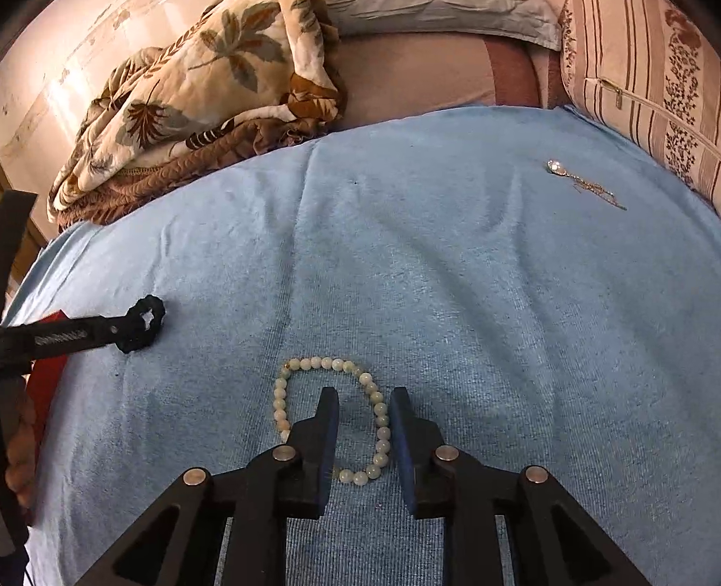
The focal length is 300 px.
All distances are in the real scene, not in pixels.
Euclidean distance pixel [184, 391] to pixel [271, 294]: 8.1 centimetres
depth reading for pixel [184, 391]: 14.3 centimetres
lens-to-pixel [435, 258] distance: 16.8 centimetres
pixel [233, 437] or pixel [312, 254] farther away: Pixel [312, 254]
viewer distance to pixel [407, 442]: 8.0 centimetres
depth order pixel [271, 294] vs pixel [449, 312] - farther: Pixel [271, 294]
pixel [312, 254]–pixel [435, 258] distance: 8.1 centimetres
